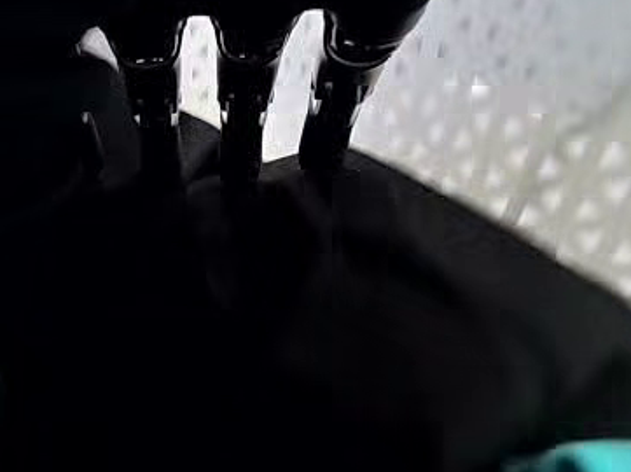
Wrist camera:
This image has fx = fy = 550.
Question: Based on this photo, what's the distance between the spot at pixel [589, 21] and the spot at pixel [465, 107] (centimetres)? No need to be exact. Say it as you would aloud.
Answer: Five centimetres.

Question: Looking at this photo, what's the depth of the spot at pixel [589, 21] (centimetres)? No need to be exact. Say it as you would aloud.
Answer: Twenty-three centimetres.

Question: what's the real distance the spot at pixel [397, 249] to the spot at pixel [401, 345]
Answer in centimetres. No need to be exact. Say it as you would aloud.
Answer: Three centimetres.

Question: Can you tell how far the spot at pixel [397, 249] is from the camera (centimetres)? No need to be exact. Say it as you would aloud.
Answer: Sixteen centimetres.

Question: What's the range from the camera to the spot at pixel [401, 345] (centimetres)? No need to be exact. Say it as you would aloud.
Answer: Fourteen centimetres.

